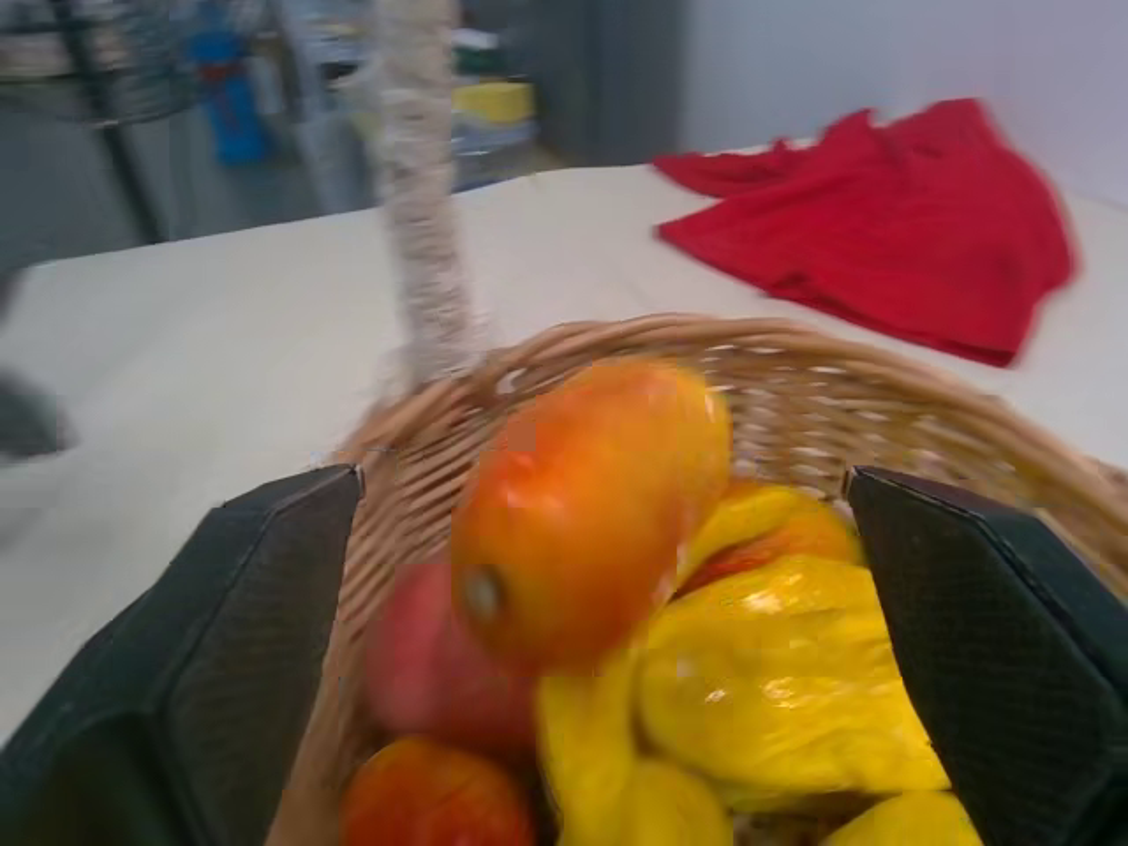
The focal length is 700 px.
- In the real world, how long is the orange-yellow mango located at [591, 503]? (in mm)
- 63 mm
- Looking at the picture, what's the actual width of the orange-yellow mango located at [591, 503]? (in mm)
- 41 mm
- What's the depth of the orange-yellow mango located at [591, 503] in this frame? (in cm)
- 11.3 cm
